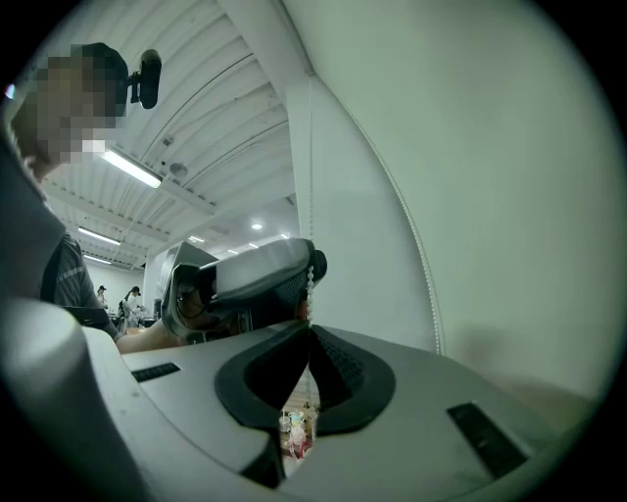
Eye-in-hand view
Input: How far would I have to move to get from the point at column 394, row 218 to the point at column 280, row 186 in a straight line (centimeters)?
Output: 184.9
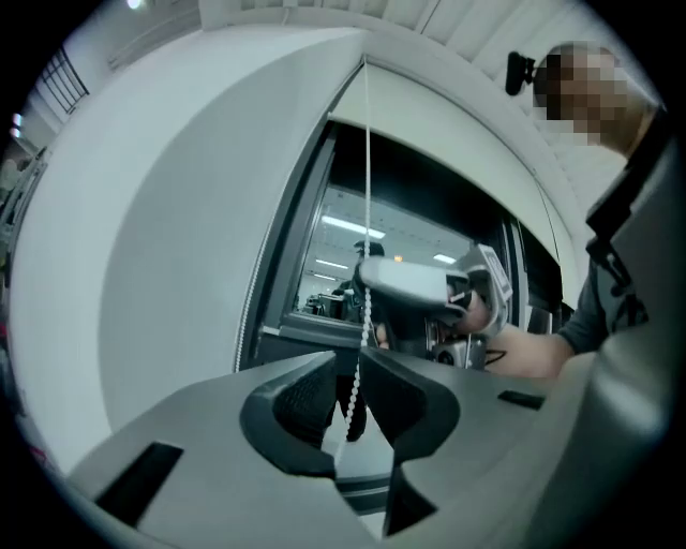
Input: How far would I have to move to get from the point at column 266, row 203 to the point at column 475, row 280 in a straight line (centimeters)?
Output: 31.4
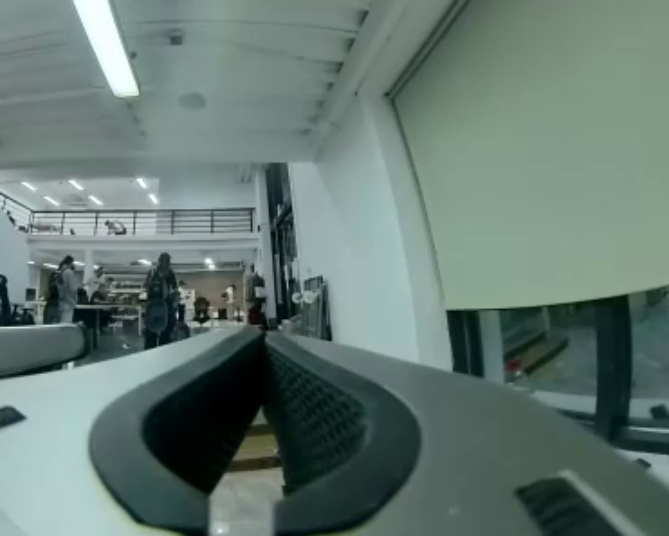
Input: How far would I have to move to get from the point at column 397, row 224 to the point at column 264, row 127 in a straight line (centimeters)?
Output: 160.1
